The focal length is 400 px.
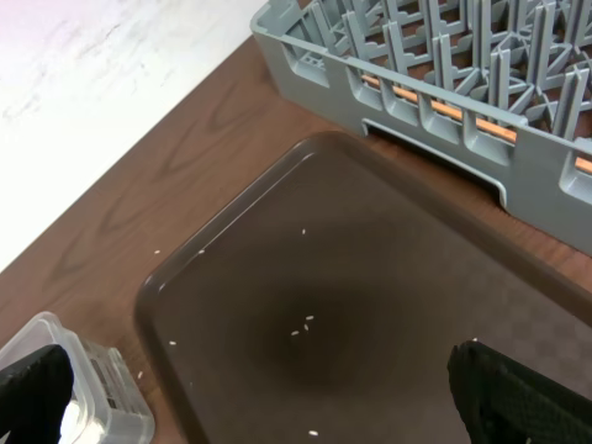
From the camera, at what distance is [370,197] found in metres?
0.394

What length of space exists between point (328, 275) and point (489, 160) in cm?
15.9

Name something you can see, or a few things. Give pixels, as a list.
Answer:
- clear box (93, 389)

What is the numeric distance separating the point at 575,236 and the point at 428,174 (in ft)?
0.415

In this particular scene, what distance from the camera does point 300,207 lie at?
418 millimetres

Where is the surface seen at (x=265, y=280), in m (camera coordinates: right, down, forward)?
(-0.030, 0.057, 0.390)

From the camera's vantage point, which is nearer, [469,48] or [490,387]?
[490,387]

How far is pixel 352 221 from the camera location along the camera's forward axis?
38.8cm

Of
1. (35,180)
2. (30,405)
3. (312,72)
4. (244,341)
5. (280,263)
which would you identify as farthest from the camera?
(35,180)

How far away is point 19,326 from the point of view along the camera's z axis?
19.30 inches

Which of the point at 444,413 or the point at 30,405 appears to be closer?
the point at 30,405

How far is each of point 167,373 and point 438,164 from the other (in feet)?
1.067

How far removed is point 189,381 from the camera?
14.41 inches

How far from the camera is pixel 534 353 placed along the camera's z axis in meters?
0.285

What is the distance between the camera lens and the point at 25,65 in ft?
1.493

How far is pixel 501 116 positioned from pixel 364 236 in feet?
0.490

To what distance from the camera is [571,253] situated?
313 millimetres

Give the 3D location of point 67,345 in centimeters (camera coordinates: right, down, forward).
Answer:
(-19.1, 10.4, 31.7)
